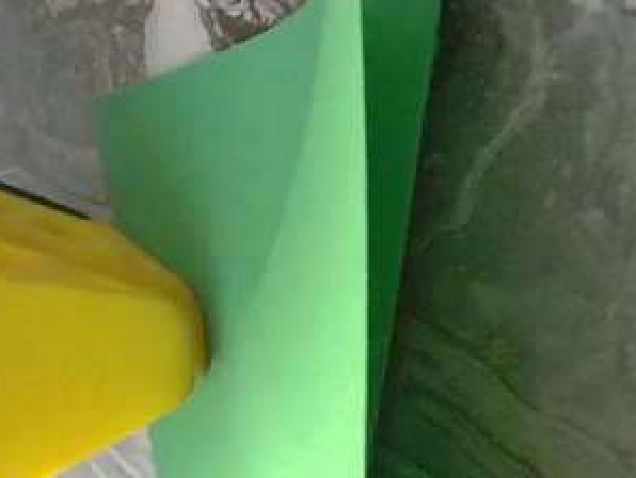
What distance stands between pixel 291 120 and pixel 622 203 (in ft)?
0.14

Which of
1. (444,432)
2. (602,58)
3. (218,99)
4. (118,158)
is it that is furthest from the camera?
(118,158)

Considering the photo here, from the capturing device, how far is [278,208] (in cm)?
10.4

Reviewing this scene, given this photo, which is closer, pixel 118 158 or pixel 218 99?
pixel 218 99

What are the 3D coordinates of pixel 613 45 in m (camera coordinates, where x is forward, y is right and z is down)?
(0.068, 0.024, -0.015)

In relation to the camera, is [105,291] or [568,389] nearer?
[568,389]

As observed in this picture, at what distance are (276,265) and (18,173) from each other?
0.330ft

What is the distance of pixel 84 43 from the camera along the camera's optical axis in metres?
0.15

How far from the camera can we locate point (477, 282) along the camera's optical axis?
8.4 cm

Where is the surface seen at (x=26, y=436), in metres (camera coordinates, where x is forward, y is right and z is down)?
(0.106, -0.037, 0.025)

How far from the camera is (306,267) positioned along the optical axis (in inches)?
3.95

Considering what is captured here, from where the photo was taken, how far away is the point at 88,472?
0.19 metres

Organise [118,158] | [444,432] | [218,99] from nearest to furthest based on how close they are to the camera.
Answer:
[444,432], [218,99], [118,158]

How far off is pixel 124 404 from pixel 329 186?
0.04 metres

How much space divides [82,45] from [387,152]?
3.09 inches

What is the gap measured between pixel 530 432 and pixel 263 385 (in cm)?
4.3

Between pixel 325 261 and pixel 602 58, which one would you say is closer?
pixel 602 58

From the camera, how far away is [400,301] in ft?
0.31

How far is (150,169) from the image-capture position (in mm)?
131

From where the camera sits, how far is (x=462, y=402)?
0.289 ft

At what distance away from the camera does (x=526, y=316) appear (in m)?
0.08

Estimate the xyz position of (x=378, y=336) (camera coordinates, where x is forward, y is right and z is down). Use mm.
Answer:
(94, 7, 11)

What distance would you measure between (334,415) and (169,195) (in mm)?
46
